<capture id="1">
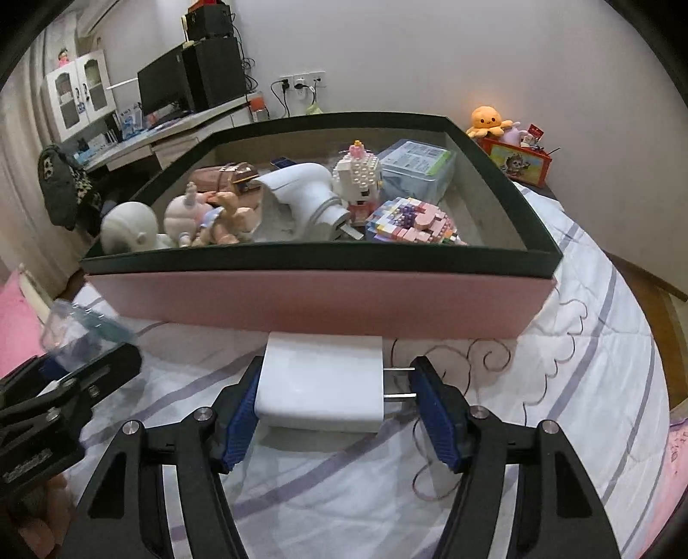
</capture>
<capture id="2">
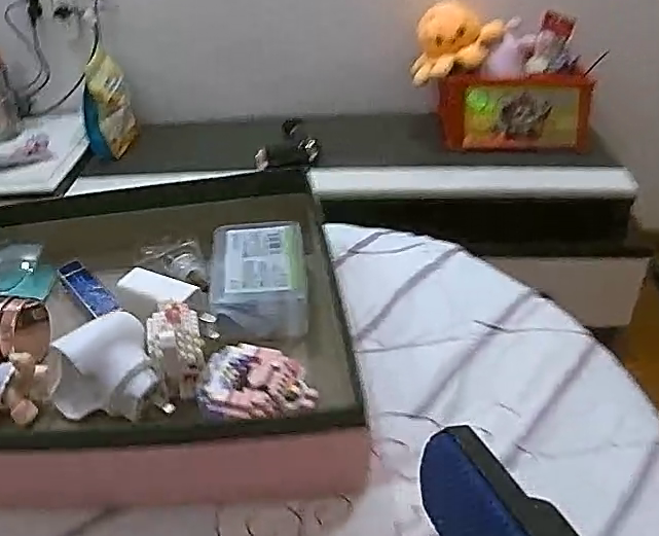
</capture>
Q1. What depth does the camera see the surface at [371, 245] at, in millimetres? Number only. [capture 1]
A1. 89

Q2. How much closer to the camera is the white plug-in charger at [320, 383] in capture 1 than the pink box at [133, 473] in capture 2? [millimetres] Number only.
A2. 172

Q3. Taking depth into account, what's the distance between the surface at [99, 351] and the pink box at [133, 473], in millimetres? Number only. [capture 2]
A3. 72

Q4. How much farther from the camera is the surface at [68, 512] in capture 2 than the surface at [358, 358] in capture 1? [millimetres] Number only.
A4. 179

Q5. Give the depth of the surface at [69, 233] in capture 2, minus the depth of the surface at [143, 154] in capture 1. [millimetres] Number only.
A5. -444

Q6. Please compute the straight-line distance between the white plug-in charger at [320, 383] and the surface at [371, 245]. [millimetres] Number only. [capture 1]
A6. 54

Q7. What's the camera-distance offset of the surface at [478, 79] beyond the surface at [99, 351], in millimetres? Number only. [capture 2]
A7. 902

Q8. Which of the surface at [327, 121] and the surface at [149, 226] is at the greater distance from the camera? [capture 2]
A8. surface at [327, 121]

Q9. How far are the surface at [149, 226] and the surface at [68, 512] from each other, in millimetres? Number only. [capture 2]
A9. 230

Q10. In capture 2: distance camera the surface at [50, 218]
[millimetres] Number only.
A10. 439

